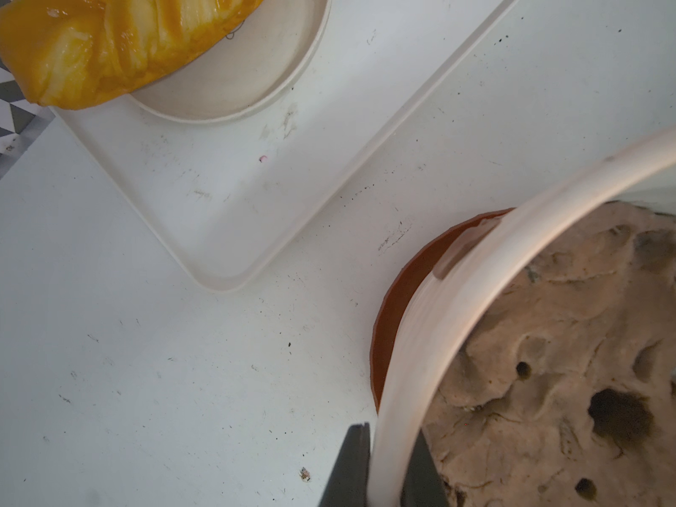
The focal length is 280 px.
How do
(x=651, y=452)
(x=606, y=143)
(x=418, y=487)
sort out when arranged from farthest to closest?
(x=606, y=143) → (x=651, y=452) → (x=418, y=487)

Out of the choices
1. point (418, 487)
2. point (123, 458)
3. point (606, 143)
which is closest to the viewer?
point (418, 487)

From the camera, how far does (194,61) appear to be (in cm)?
22.4

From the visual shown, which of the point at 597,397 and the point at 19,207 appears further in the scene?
the point at 19,207

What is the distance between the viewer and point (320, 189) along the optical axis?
0.209 metres

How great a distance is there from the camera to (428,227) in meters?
0.197

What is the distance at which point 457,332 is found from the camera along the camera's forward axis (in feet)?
0.197

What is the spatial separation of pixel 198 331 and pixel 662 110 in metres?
0.360

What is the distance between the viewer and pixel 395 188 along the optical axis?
0.661 ft

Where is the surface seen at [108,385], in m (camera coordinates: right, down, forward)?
(-0.185, 0.100, 0.239)

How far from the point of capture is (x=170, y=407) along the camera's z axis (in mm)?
229

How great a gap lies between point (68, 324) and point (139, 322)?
2.58 inches

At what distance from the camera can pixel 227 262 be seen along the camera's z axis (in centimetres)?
22.0

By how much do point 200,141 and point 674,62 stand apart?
338mm

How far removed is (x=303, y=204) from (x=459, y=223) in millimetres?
111

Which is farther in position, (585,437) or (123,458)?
(123,458)

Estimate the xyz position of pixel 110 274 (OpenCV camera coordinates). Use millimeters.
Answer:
(-182, 16, 241)

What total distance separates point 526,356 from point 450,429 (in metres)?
0.039

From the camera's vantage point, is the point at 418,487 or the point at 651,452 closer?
the point at 418,487

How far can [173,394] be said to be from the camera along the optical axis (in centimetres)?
22.9

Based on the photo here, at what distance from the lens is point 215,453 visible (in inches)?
8.72

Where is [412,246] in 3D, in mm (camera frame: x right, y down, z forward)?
(54, -4, 198)

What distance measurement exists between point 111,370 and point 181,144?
0.587 feet
